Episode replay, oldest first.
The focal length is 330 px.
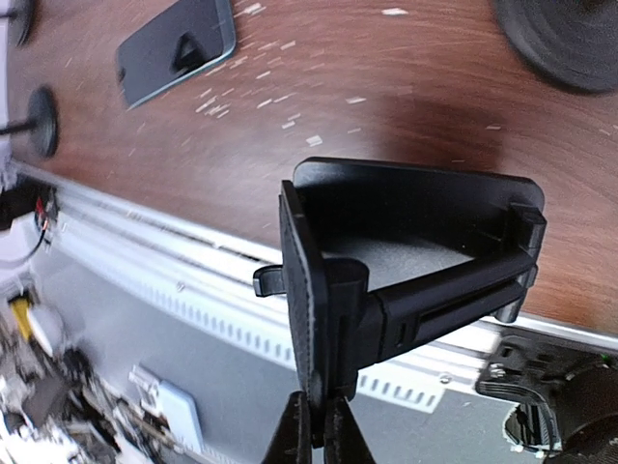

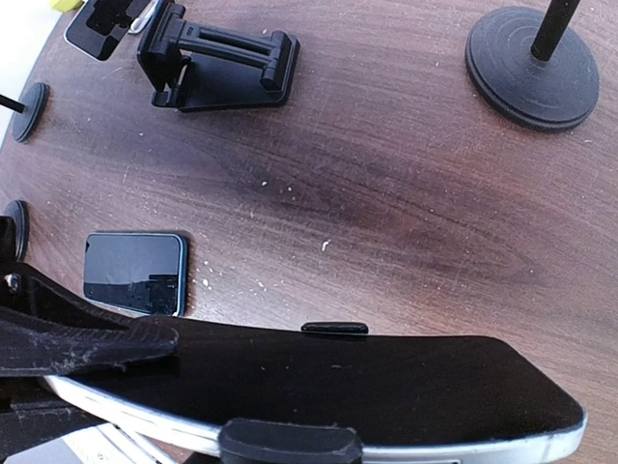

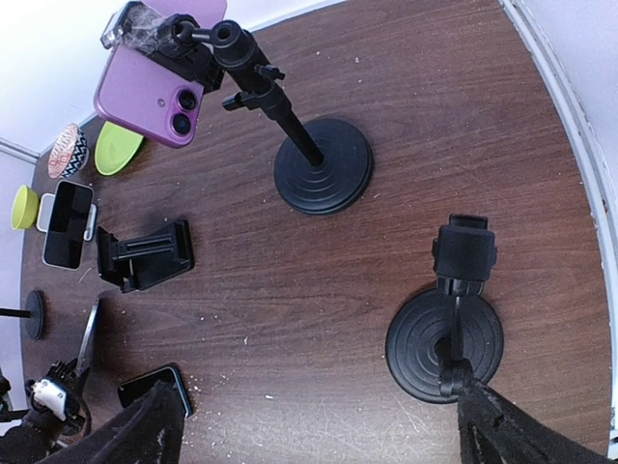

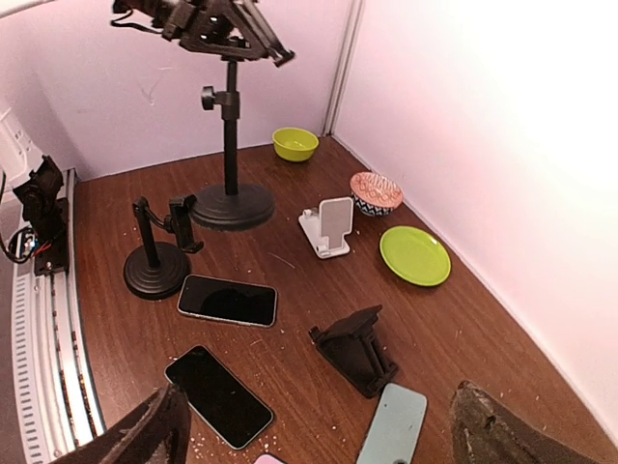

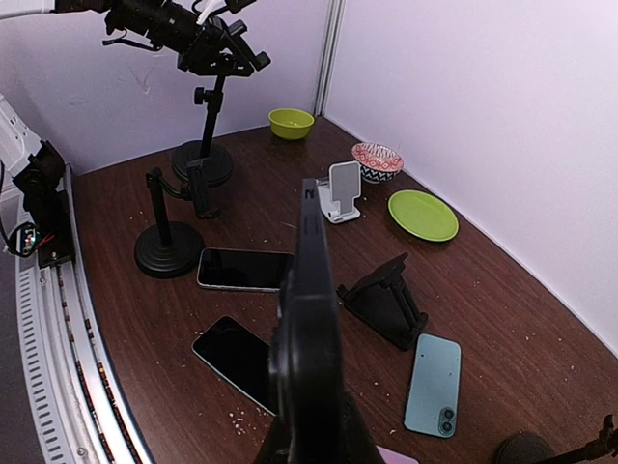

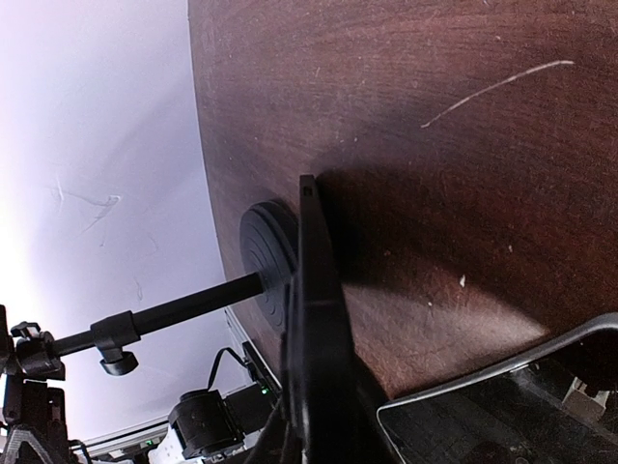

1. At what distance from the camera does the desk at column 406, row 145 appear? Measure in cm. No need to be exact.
11
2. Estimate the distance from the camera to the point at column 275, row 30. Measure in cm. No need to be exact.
16
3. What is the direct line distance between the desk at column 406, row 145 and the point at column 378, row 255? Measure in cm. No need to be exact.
5
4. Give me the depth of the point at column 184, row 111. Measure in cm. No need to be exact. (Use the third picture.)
19
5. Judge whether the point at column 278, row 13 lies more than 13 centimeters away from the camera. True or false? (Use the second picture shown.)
true
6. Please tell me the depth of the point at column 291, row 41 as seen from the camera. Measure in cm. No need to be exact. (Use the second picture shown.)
24
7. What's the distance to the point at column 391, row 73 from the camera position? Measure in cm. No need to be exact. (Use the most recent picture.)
11
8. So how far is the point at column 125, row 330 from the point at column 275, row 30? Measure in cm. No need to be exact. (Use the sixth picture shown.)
21
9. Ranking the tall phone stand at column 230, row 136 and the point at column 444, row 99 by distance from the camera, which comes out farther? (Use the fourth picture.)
point at column 444, row 99
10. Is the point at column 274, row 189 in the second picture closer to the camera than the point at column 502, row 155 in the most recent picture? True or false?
false
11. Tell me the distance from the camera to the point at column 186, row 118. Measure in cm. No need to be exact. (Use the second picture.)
28
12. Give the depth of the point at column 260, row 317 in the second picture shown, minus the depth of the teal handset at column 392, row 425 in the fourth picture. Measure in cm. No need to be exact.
-15
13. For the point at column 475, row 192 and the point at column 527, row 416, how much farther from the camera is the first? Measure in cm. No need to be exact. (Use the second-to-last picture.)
31
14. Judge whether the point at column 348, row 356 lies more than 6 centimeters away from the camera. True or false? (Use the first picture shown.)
true
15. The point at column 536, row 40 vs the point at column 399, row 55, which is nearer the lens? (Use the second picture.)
point at column 536, row 40
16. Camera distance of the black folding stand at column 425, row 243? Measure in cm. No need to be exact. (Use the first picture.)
14
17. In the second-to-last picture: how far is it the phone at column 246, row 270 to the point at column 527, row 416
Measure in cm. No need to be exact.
47
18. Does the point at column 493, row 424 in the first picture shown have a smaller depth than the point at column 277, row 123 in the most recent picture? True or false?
false
